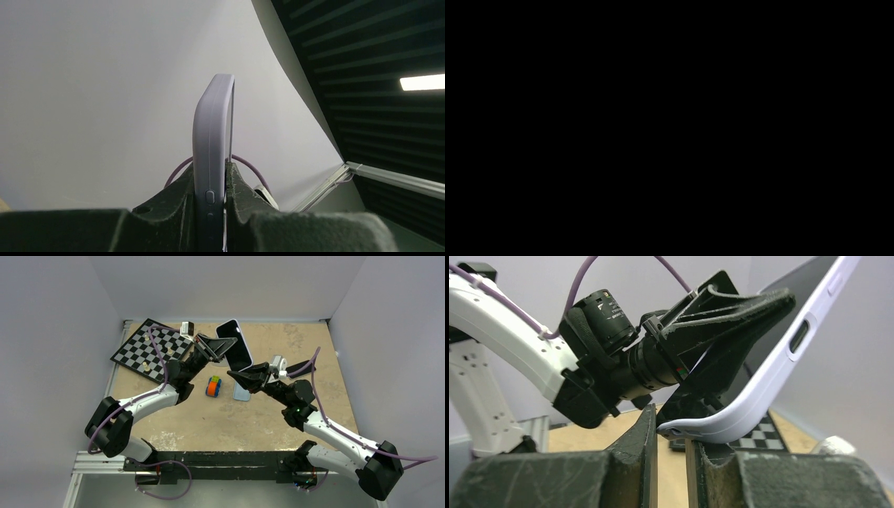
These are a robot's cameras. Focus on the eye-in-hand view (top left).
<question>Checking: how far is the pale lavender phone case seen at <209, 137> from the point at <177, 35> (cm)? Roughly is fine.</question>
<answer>Around 69 cm, point to point.</answer>
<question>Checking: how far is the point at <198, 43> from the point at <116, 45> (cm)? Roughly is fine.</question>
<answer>Around 24 cm, point to point.</answer>
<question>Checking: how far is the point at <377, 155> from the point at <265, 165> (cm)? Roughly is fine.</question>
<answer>Around 260 cm, point to point.</answer>
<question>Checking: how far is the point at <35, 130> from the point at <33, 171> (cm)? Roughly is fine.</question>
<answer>Around 11 cm, point to point.</answer>
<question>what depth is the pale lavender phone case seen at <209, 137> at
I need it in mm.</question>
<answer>It's about 82 mm away.</answer>
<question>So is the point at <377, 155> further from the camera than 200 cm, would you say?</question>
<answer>Yes</answer>
